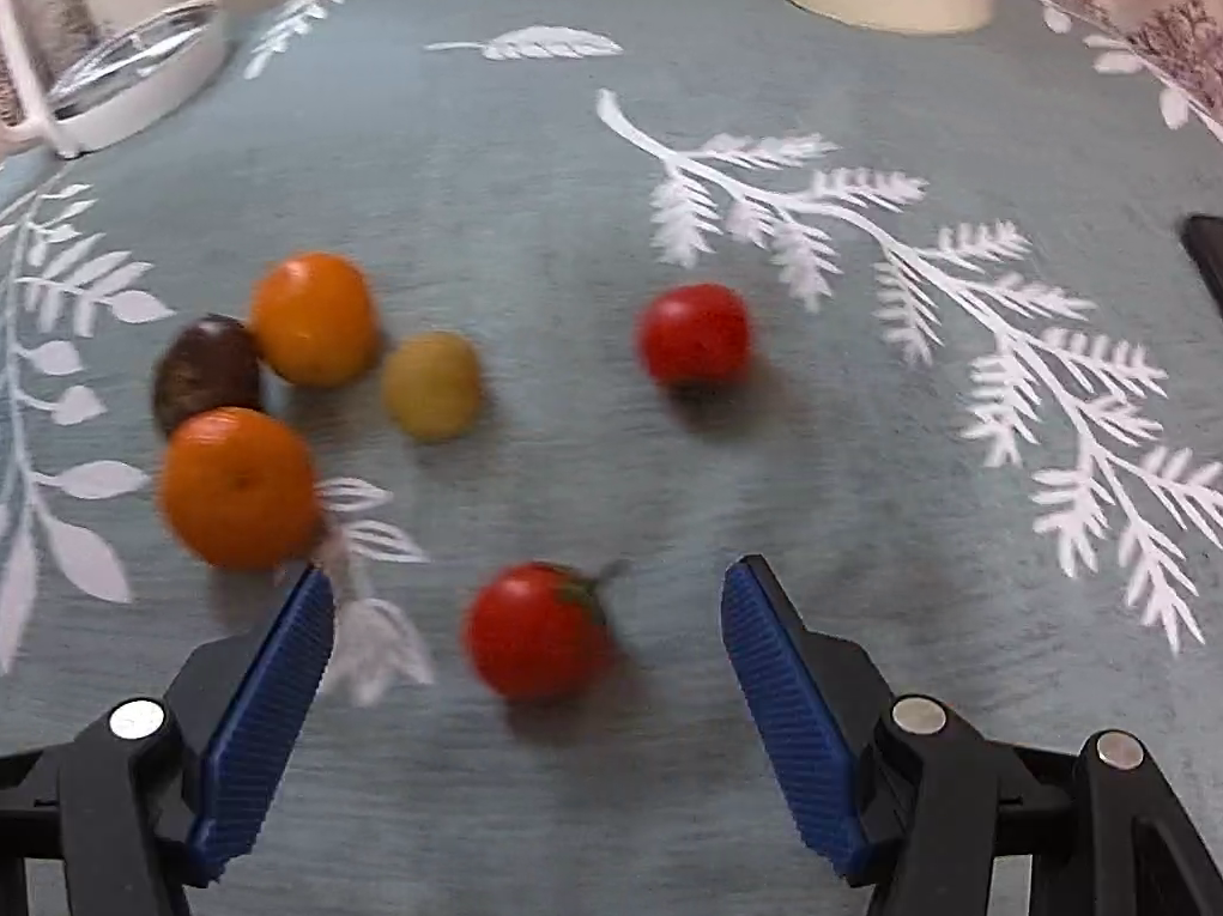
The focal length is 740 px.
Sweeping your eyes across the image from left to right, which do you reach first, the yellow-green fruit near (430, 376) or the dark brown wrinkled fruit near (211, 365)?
the dark brown wrinkled fruit

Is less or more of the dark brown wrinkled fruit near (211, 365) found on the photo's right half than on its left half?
less

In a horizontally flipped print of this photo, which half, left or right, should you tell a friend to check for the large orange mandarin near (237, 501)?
right

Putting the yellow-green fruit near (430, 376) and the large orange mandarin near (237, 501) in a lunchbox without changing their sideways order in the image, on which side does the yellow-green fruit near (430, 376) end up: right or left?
right

